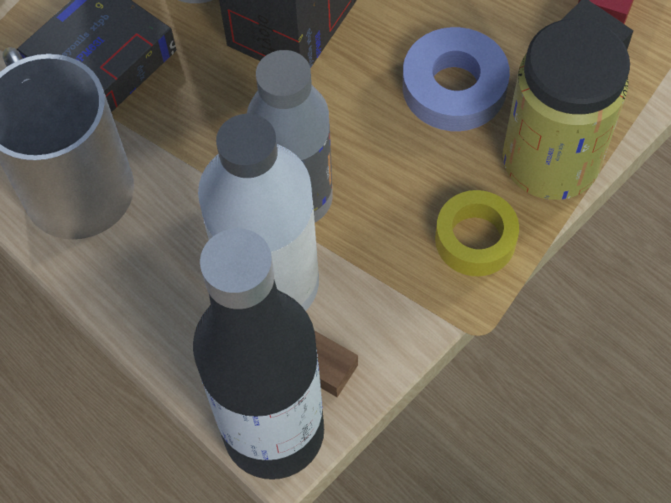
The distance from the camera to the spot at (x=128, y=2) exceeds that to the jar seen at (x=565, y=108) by 139 mm.
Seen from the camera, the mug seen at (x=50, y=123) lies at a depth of 772 mm.
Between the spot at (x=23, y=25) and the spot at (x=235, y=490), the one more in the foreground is the spot at (x=23, y=25).
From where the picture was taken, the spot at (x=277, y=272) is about 676 mm away.
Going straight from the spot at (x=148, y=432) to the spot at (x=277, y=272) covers 1055 mm.
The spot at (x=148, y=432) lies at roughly 1678 mm from the camera.
